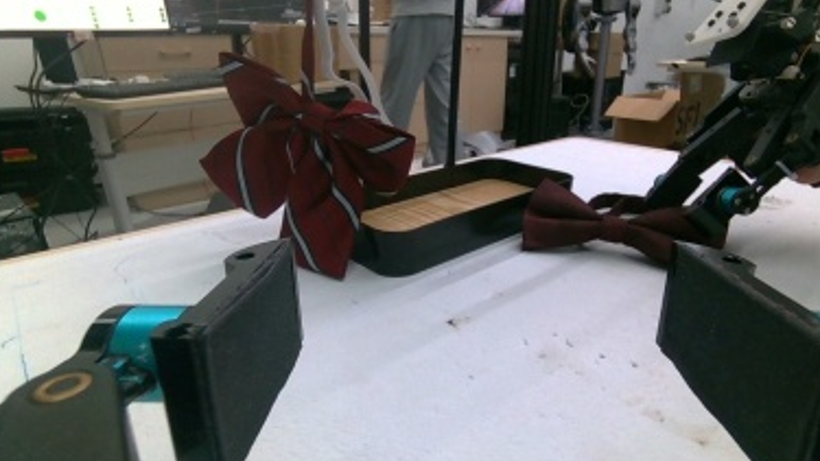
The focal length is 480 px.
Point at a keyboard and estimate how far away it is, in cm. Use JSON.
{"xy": [206, 79], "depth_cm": 149.0}
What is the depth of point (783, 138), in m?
0.276
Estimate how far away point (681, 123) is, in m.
2.173
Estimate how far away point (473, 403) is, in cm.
19.3
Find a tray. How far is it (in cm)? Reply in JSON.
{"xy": [418, 239], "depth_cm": 29.2}
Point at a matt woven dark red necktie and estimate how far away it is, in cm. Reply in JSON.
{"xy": [567, 221], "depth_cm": 32.4}
